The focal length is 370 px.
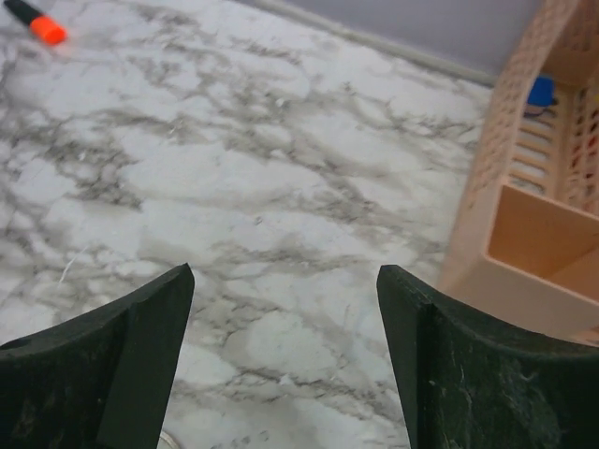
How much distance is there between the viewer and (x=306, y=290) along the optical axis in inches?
11.53

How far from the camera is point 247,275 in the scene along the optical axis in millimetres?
296

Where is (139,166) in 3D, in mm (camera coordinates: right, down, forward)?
(-152, -56, 346)

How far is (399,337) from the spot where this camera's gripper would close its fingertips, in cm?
5.2

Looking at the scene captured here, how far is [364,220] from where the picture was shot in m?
0.329

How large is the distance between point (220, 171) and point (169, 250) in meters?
0.090

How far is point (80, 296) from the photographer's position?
280 millimetres

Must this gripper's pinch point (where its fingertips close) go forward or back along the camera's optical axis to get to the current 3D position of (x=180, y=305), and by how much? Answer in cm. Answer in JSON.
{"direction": "back", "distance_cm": 1.9}

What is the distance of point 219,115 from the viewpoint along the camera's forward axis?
1.261 ft

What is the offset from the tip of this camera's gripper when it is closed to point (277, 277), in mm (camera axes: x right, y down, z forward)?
(-12, 23, 148)

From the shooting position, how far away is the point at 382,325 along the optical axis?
28.1cm

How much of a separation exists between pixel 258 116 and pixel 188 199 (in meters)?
0.121

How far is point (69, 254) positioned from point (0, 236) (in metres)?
0.063

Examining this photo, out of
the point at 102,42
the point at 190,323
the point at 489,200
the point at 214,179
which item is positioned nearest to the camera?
the point at 489,200

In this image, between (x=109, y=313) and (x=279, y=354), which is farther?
(x=279, y=354)

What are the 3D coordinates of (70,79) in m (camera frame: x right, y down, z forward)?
(-0.254, -0.162, 0.401)

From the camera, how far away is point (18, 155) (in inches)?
13.58

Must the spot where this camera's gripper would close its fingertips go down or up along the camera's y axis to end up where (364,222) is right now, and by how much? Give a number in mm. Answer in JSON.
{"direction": "up", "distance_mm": 22}

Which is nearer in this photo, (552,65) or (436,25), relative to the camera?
(552,65)

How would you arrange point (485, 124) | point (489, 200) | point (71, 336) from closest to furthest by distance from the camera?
point (71, 336) < point (489, 200) < point (485, 124)

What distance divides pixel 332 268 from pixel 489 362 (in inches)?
9.46

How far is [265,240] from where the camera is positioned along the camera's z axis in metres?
0.313

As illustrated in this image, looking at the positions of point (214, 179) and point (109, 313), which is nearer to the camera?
point (109, 313)

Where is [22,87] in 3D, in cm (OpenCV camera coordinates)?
(-29.9, -14.9, 39.2)

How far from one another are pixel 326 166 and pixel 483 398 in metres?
0.305

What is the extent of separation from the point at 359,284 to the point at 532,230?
0.132 m

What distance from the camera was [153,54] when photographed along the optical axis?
43.0cm
